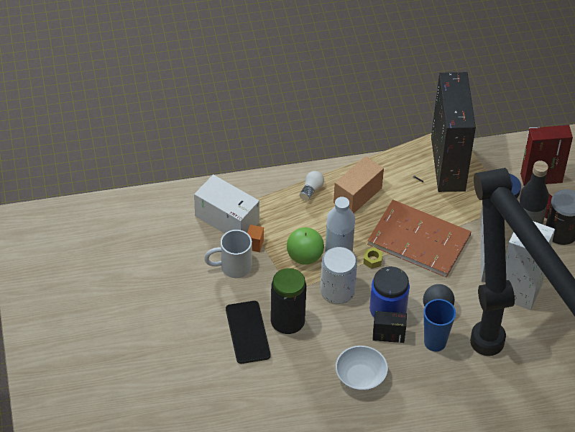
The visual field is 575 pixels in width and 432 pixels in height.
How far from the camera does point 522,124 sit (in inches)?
202.03

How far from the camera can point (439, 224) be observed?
3.696m

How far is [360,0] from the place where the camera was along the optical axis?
5.452 metres

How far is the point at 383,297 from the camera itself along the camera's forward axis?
3481 millimetres

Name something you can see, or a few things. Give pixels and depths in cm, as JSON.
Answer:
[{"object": "box", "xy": [389, 327], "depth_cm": 347.8}]

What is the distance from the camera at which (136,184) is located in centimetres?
496.0

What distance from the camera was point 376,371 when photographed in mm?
3465

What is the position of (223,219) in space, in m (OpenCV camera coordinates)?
(-0.138, 0.007, 3.651)

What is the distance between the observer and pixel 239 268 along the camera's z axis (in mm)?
3589

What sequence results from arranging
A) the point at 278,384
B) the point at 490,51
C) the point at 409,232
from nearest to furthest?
the point at 278,384 < the point at 409,232 < the point at 490,51

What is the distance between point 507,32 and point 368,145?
0.665 m

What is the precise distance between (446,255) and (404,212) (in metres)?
0.146

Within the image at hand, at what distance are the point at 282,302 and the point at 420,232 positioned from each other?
0.411 metres

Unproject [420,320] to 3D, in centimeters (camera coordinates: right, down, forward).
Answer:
(28.1, 22.1, 355.6)

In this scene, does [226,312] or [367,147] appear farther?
[367,147]

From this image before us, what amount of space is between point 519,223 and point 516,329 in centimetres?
38.8

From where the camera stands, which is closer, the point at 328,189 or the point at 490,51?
the point at 328,189

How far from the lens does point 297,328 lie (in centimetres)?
351.7
